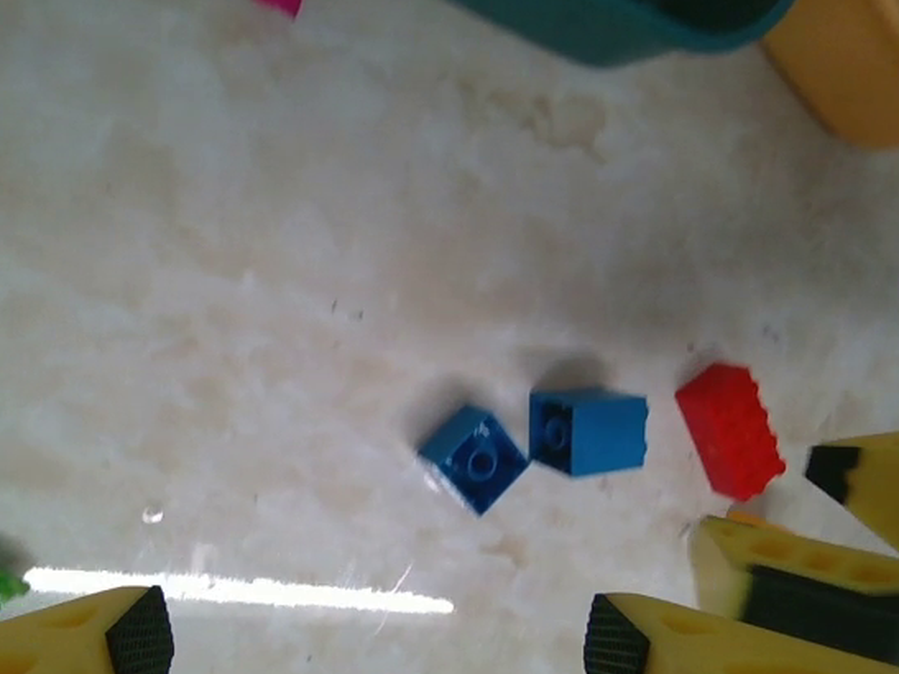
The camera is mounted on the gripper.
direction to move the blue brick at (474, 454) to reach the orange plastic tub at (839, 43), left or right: right
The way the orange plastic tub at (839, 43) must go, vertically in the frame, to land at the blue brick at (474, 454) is down.
